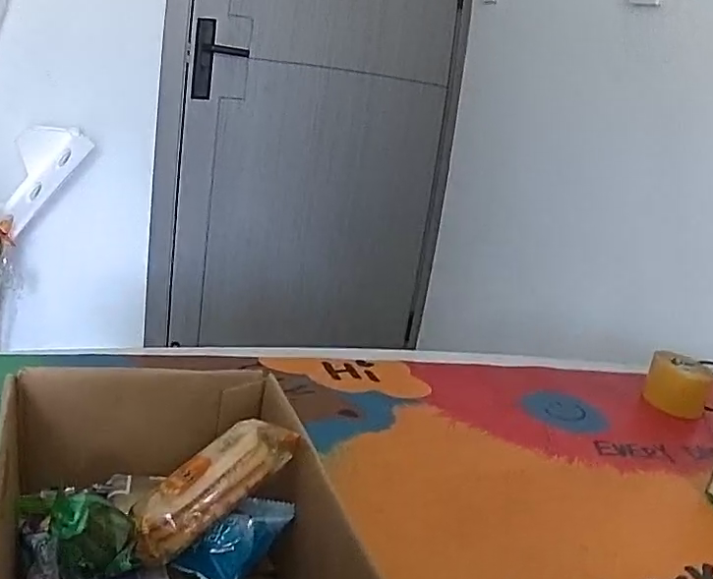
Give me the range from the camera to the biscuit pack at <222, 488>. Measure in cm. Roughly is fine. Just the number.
34
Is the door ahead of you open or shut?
It's shut.
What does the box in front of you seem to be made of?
It seems to be made of brown cardboard.
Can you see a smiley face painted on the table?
Yes, there is a smiley face on a blue patch of the table.
